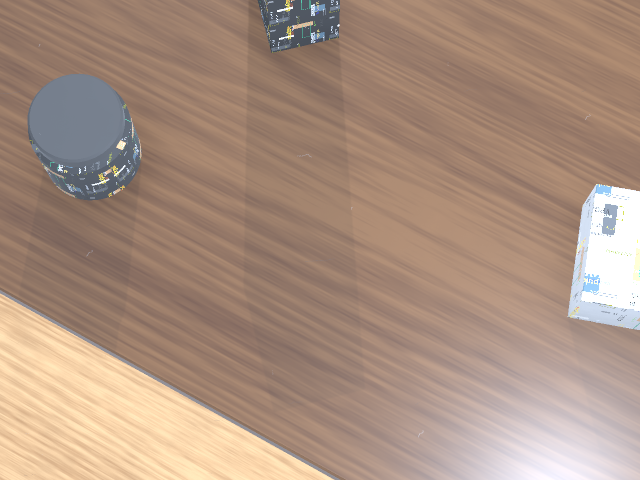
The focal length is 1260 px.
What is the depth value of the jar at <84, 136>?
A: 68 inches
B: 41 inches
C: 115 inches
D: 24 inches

B

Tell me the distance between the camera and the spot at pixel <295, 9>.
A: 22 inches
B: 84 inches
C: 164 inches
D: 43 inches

D

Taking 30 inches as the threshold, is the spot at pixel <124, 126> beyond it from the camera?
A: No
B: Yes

B

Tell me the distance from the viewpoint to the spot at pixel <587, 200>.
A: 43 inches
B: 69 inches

A

